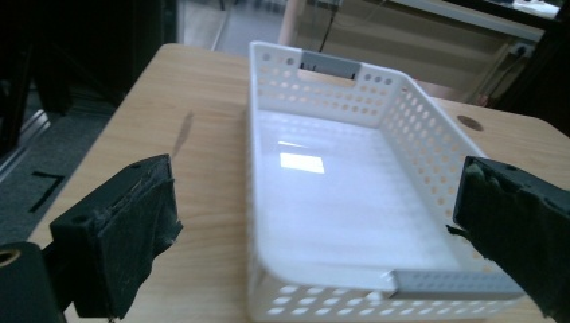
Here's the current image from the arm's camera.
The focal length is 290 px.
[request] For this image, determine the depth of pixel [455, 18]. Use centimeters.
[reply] 145.9 centimeters
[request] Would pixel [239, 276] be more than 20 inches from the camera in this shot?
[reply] no
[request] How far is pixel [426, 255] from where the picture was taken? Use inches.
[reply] 10.4 inches
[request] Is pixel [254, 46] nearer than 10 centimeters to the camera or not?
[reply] no
